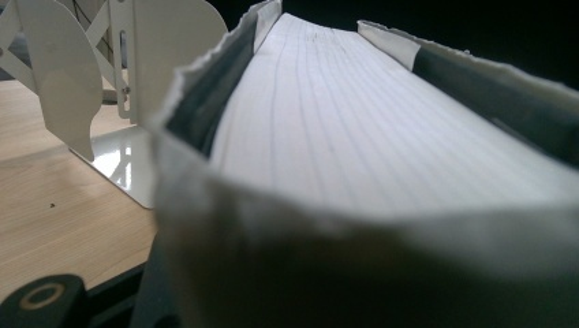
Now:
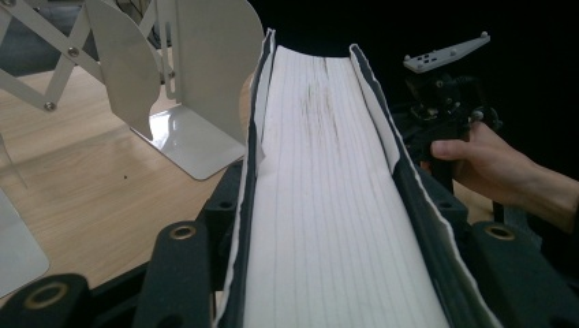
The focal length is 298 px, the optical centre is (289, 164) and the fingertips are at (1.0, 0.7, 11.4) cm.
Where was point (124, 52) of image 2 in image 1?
[61, 54]
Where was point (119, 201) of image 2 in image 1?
[38, 235]
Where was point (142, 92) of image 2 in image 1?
[83, 102]
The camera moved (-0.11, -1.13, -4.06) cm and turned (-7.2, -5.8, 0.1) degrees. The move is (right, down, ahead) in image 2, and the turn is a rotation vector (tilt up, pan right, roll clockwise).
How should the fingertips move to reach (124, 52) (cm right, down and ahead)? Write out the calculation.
Same point in image 1: (61, 54)
Lens distortion: small
Corrected for the turn = (61, 54) rotated by (7.2, 5.8, -0.1) degrees = (95, 19)
Shift in y = 19 - 52 = -33 px
Pixels from centre = 19 - 164 = -145 px
Depth = (focal length * move down - pixels from centre * move ahead) / shift = (298 * (-1.13) - (-145) * (-4.06)) / (-33) = (-336.74 - 588.7) / (-33) = -925.44 / (-33) = 28.0 cm
Right of the camera ~ -15.6 cm
Down from the camera ~ -10.7 cm
Offset = (right, down, depth) - fingertips = (-15.6, -10.7, 28.0) - (1.0, 0.7, 11.4) = (-16.6, -11.4, 16.6) cm
Between the fingers? no
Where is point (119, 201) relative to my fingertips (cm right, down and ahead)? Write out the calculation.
Same point in image 1: (38, 235)
Lens distortion: small
Corrected for the turn = (38, 235) rotated by (7.2, 5.8, -0.1) degrees = (90, 193)
Shift in x = 90 - 119 = -29 px
Pixels from centre = 90 - 289 = -199 px
Depth = (focal length * move right - pixels from centre * move ahead) / shift = (298 * (-0.11) - (-199) * (-4.06)) / (-29) = (-32.78 - 807.94) / (-29) = -840.72 / (-29) = 29.0 cm
Right of the camera ~ -16.8 cm
Down from the camera ~ 3.7 cm
Offset = (right, down, depth) - fingertips = (-16.8, 3.7, 29.0) - (1.0, 0.7, 11.4) = (-17.8, 3.0, 17.6) cm
Between the fingers? no
